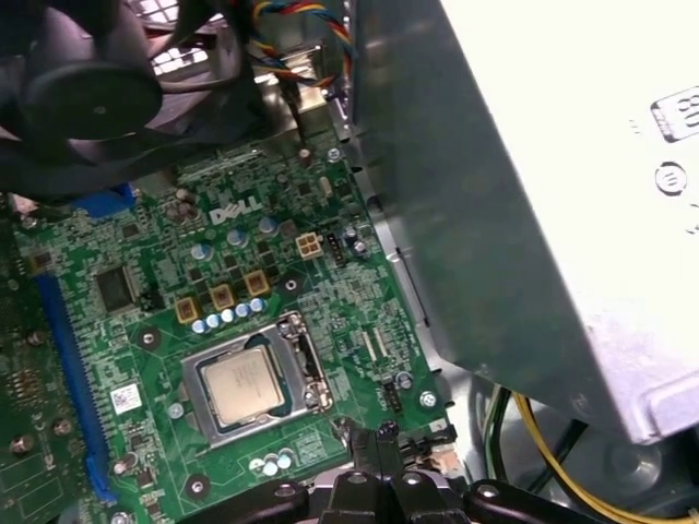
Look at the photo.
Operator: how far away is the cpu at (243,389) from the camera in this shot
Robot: 21cm
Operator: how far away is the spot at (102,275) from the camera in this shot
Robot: 21cm
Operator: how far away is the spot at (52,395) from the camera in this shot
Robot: 19cm
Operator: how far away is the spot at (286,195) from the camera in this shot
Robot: 22cm
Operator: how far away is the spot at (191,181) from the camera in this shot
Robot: 22cm
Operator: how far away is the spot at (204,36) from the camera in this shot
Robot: 15cm
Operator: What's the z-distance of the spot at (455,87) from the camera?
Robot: 9cm
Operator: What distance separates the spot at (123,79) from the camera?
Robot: 12cm
